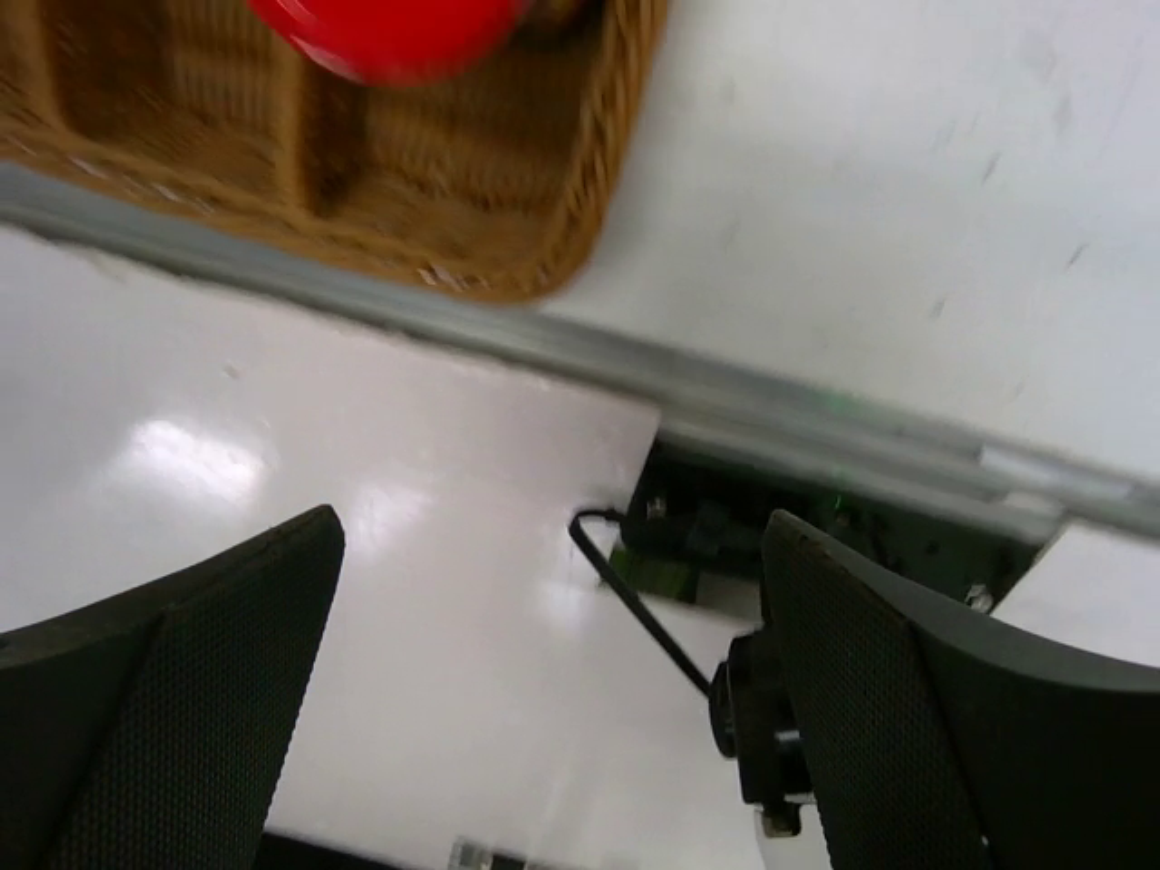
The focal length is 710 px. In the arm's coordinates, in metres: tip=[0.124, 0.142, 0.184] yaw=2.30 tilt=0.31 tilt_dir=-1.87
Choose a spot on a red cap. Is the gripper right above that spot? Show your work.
Red cap: at (368, 40)
Spot straight below the gripper: (639, 236)
Offset right in the picture ≈ -0.040 m
Offset up in the picture ≈ 0.086 m
Picture right, in the arm's axes = (cos(yaw), sin(yaw)) = (cos(2.30), sin(2.30)) = (-0.666, 0.746)
Picture up, in the arm's axes = (-sin(yaw), cos(yaw)) = (-0.746, -0.666)
Move = offset right * picture right + offset up * picture up = -0.040 * (-0.666, 0.746) + 0.086 * (-0.746, -0.666) = (-0.038, -0.087) m
Target = tip + move = (0.124, 0.142) + (-0.038, -0.087) = (0.086, 0.055) m
Distance to move = sqrt((-0.038)^2 + (-0.087)^2) = 0.095 m
Lined up (within 0.02 m)? 0.095 >= 0.02, so no
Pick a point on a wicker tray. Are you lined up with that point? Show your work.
Wicker tray: at (464, 185)
Spot straight below the gripper: (639, 236)
Offset right in the picture ≈ -0.070 m
Offset up in the picture ≈ 0.021 m
Picture right, in the arm's axes = (cos(yaw), sin(yaw)) = (cos(2.30), sin(2.30)) = (-0.666, 0.746)
Picture up, in the arm's axes = (-sin(yaw), cos(yaw)) = (-0.746, -0.666)
Move = offset right * picture right + offset up * picture up = -0.070 * (-0.666, 0.746) + 0.021 * (-0.746, -0.666) = (0.031, -0.066) m
Target = tip + move = (0.124, 0.142) + (0.031, -0.066) = (0.155, 0.076) m
Distance to move = sqrt(0.031^2 + (-0.066)^2) = 0.073 m
Lined up (within 0.02 m)? 0.073 >= 0.02, so no
